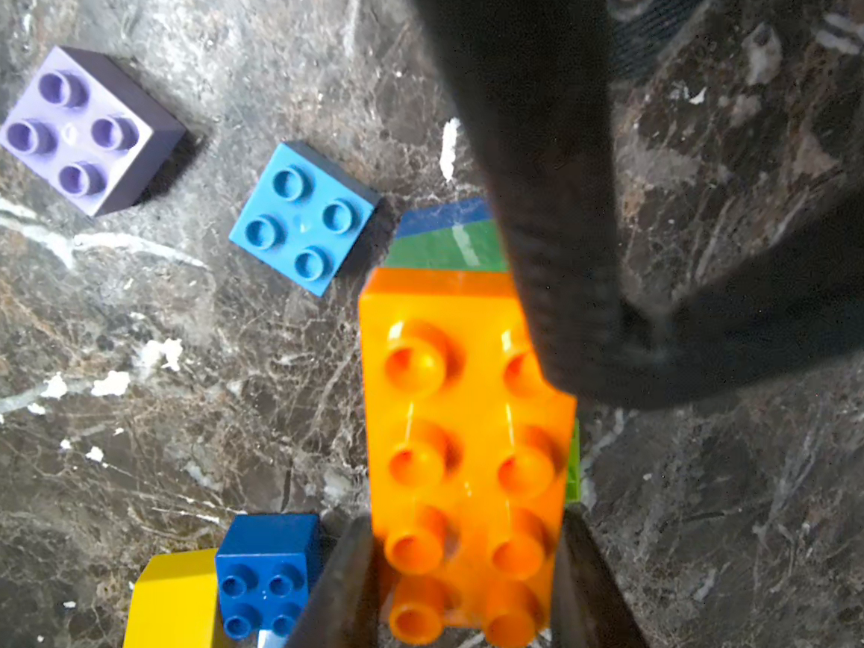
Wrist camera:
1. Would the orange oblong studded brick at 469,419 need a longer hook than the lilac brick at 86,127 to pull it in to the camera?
No.
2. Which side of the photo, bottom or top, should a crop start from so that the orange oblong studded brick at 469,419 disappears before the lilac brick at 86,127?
Bottom.
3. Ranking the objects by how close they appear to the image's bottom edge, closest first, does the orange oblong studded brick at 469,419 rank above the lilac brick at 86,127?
Yes.
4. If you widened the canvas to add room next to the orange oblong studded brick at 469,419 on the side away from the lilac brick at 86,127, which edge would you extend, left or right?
Right.
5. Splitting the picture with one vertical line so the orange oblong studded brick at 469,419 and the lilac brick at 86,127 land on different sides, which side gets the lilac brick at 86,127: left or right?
Left.
